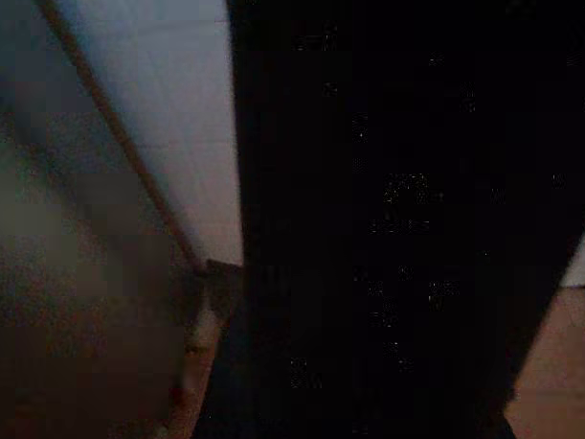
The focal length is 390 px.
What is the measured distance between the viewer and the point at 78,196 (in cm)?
60.8

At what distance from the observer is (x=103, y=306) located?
0.647 m

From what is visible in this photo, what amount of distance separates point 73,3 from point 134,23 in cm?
9.8

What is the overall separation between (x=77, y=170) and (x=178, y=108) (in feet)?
0.683

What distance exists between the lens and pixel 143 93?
2.289ft

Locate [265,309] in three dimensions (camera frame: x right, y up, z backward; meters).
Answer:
(-0.004, -0.014, -0.060)

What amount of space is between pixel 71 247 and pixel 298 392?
625 mm

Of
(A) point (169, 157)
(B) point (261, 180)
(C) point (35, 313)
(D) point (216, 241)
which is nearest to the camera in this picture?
(B) point (261, 180)

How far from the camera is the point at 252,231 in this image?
0.183 feet

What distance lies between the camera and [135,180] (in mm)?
753

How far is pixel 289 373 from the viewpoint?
66 mm

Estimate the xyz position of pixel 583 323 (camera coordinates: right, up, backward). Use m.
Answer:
(0.632, -0.226, -0.843)

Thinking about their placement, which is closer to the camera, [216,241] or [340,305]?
[340,305]

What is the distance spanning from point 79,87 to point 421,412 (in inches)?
28.19

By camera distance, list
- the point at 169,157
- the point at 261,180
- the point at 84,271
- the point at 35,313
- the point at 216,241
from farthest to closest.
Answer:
1. the point at 216,241
2. the point at 169,157
3. the point at 84,271
4. the point at 35,313
5. the point at 261,180

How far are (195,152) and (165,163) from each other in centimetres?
8.1

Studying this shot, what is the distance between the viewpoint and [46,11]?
1.868 ft

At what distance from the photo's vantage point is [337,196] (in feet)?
0.179

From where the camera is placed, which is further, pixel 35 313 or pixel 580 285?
pixel 580 285

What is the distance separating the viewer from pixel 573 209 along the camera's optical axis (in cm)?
5.3

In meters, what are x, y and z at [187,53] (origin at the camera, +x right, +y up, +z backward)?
(-0.175, 0.275, -0.630)

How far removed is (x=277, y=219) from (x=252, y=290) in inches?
0.51
